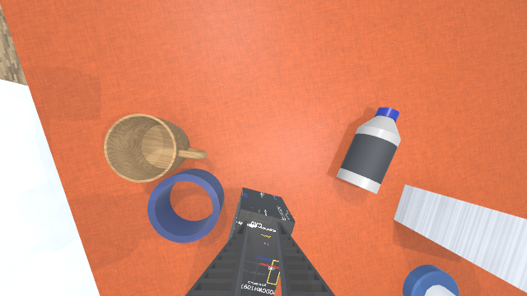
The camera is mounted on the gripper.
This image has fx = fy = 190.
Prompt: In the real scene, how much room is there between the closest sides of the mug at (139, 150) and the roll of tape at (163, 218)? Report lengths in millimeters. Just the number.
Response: 4

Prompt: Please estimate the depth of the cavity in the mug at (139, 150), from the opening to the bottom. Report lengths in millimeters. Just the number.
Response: 66

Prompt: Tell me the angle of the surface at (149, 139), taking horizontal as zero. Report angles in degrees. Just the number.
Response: 0

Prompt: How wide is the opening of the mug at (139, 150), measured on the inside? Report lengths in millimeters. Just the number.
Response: 77

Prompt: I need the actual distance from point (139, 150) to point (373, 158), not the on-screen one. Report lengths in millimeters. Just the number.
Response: 342

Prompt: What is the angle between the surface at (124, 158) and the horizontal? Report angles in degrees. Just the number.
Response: 87

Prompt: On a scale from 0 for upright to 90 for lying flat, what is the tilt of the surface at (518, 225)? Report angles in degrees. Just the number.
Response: 0

